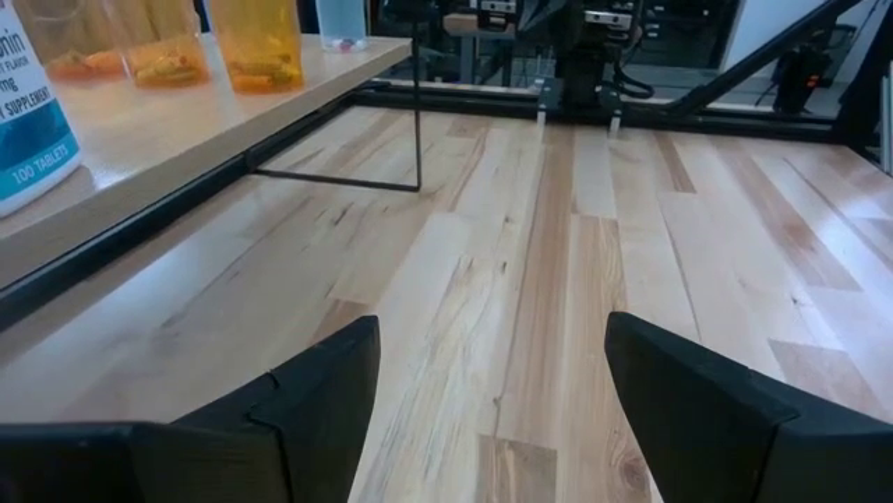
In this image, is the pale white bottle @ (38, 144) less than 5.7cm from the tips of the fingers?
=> no
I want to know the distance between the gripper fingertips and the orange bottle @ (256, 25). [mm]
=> The gap is 230mm.
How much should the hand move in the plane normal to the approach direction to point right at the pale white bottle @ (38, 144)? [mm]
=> It's 128mm to the left and 42mm up.
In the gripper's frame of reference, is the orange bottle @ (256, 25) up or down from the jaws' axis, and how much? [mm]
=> Go 90mm up.
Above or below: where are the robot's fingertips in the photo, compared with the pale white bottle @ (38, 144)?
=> In the photo, the robot's fingertips are below the pale white bottle @ (38, 144).
